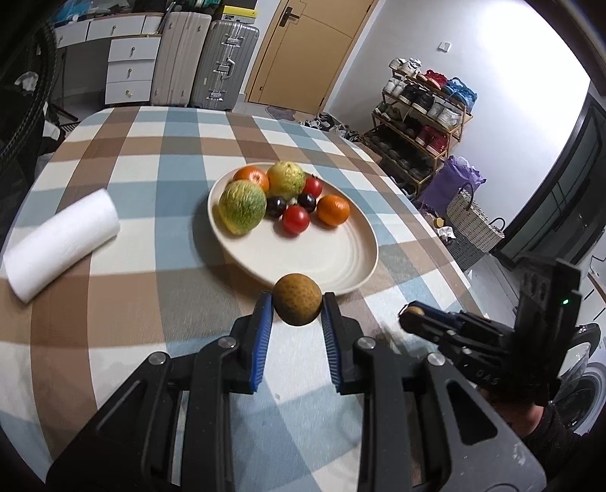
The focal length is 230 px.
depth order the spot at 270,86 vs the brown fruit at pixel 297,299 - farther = The spot at 270,86
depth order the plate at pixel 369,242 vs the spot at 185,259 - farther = The plate at pixel 369,242
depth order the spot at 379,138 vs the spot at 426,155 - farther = The spot at 379,138
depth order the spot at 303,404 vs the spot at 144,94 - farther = The spot at 144,94
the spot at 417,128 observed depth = 1.76 m
